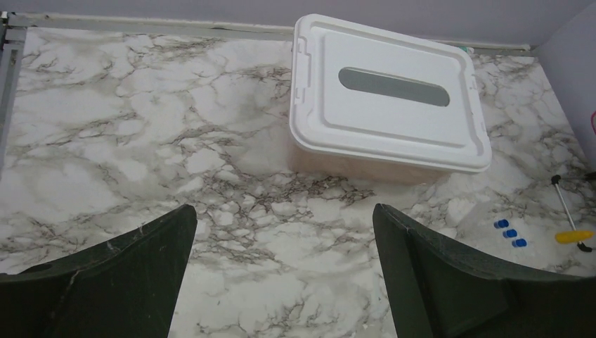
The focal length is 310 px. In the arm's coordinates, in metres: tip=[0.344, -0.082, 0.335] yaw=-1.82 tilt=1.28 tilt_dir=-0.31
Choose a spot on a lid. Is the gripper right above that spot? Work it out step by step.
Lid: at (386, 102)
Where the gripper would land: (243, 271)
Error right in the picture ~ 0.163 m
Error up in the picture ~ 0.203 m
Picture right, in the arm's axes = (cos(yaw), sin(yaw)) = (cos(-1.82), sin(-1.82)) = (-0.247, -0.969)
Picture up, in the arm's axes = (-sin(yaw), cos(yaw)) = (0.969, -0.247)
Move = error right * picture right + error up * picture up = 0.163 * (-0.247, -0.969) + 0.203 * (0.969, -0.247) = (0.156, -0.208) m
New position = tip + move = (0.344, -0.082) + (0.156, -0.208) = (0.500, -0.290) m
Length of the move = sqrt(0.156**2 + (-0.208)**2) = 0.260 m
Lined up (within 0.02 m)? 0.260 >= 0.02, so no
